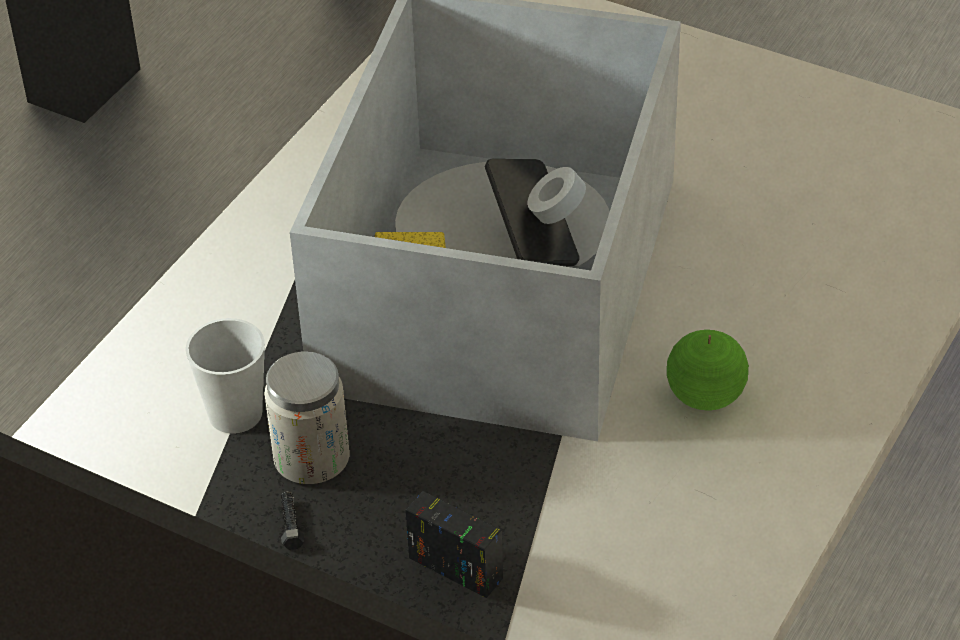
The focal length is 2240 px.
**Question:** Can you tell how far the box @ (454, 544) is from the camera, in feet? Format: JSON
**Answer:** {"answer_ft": 6.7}

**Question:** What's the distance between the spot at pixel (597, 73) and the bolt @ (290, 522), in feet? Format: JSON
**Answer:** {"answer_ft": 2.0}

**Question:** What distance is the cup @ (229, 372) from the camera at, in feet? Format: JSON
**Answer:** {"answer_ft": 7.1}

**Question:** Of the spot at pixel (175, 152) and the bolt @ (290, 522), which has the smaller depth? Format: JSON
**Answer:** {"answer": "bolt @ (290, 522)"}

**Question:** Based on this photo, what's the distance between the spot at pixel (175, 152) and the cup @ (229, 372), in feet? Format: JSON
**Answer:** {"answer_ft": 5.6}

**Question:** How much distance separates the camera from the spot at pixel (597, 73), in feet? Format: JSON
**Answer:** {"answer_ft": 7.8}

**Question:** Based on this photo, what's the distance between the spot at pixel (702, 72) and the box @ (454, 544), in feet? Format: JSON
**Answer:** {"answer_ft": 2.7}

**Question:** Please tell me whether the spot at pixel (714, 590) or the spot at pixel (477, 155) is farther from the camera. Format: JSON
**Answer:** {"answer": "spot at pixel (477, 155)"}

